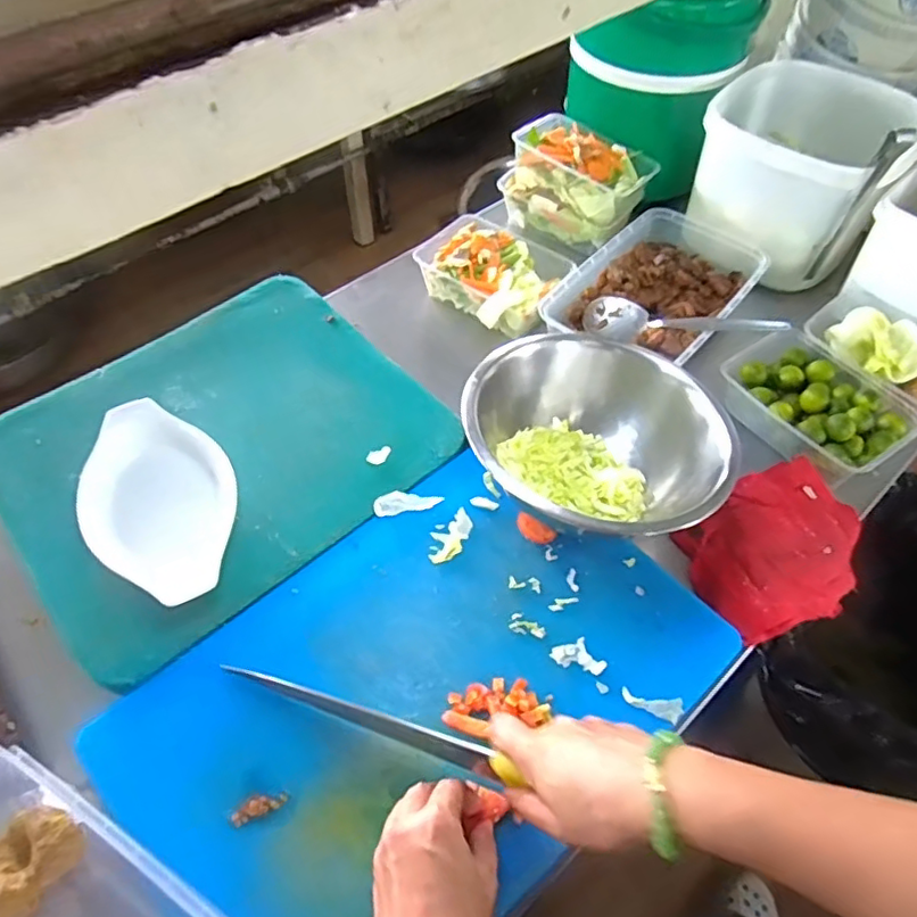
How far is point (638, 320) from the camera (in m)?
0.69
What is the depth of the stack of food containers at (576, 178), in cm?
86.9
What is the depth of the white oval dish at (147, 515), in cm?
59.2
